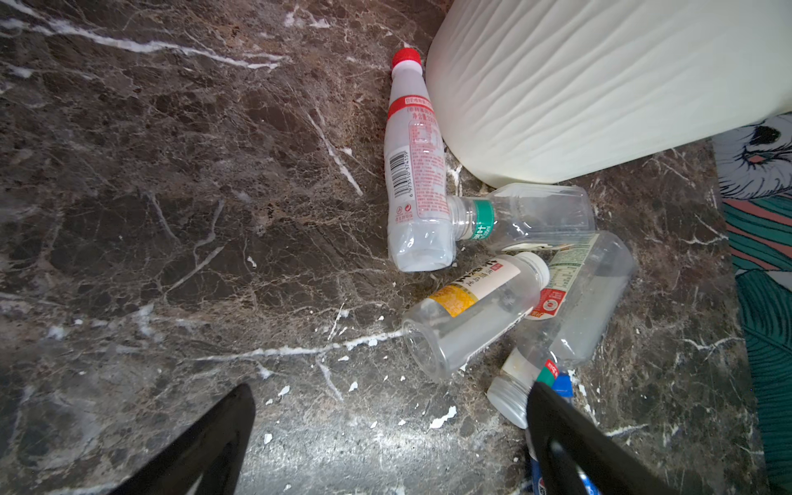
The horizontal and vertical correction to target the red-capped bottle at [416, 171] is 2.2 cm right and 3.3 cm up.
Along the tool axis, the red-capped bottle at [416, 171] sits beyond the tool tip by 16.1 cm.
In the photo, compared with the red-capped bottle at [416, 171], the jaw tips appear lower.
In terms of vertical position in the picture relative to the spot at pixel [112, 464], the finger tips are further up.
